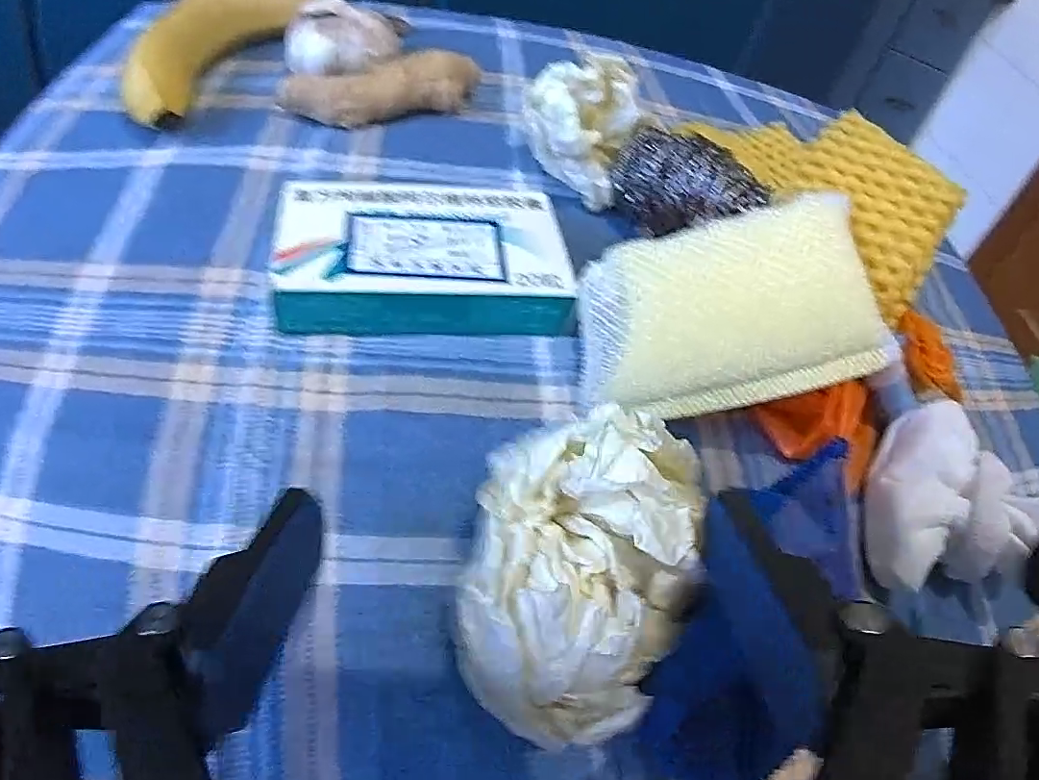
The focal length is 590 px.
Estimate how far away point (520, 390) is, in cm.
17.2
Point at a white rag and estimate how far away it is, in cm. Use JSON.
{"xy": [940, 498], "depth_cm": 14.6}
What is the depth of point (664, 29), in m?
0.652
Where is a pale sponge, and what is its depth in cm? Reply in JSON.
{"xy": [753, 308], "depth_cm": 15.1}
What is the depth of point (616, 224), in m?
0.234
